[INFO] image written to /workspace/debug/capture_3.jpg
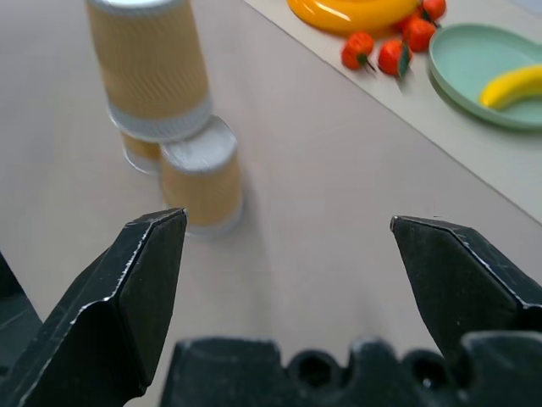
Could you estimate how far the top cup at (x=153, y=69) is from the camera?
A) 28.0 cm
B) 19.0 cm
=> B
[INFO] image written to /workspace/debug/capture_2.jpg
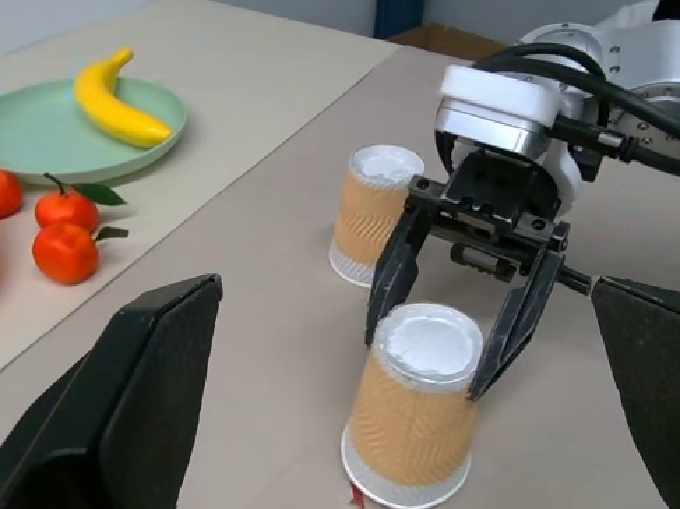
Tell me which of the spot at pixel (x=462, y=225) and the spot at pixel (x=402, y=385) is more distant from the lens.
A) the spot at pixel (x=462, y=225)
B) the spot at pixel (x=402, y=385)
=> A
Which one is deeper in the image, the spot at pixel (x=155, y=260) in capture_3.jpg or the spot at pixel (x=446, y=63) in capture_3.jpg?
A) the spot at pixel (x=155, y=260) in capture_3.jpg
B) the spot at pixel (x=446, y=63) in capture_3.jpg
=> B
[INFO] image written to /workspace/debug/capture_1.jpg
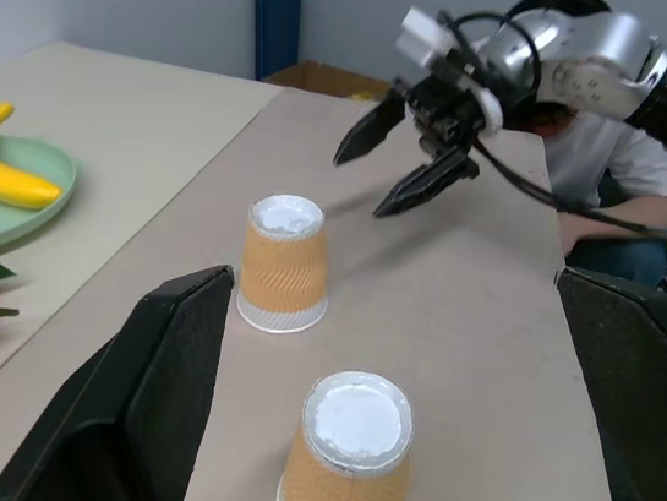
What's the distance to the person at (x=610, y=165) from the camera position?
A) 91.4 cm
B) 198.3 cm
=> A
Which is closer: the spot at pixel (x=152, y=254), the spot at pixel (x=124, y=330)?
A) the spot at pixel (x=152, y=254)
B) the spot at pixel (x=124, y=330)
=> B
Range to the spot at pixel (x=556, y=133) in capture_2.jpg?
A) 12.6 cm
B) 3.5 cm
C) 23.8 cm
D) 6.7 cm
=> C
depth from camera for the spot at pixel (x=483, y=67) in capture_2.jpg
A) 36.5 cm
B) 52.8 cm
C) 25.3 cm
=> C
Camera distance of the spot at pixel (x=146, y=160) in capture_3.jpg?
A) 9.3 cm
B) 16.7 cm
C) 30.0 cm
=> C
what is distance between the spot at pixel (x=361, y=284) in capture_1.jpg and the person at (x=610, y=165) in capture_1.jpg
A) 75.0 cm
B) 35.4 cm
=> A
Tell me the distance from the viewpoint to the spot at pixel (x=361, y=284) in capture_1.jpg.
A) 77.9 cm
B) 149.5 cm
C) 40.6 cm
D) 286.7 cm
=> C
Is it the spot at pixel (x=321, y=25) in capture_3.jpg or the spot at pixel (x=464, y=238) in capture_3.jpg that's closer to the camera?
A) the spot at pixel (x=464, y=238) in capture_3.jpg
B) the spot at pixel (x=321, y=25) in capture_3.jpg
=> A
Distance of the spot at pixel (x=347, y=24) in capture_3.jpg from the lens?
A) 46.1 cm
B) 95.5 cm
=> A
